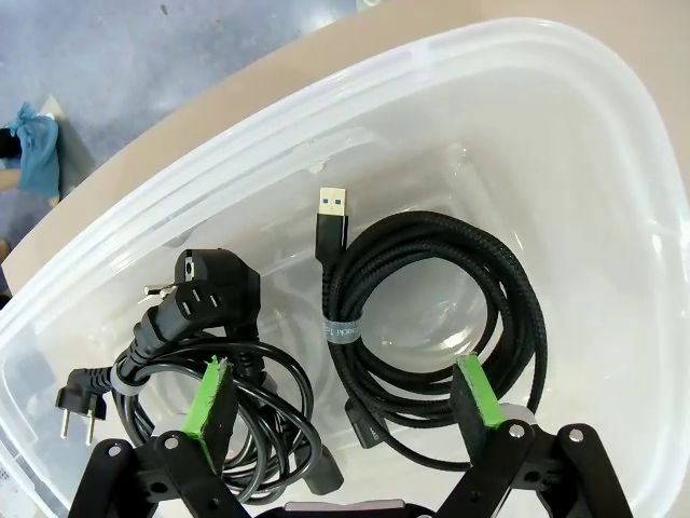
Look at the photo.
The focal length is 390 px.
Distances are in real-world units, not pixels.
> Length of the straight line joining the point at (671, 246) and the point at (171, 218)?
13.9cm
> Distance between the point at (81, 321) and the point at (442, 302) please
21.3cm
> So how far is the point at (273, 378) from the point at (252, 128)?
15.7cm
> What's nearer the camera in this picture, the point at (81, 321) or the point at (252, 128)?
the point at (252, 128)
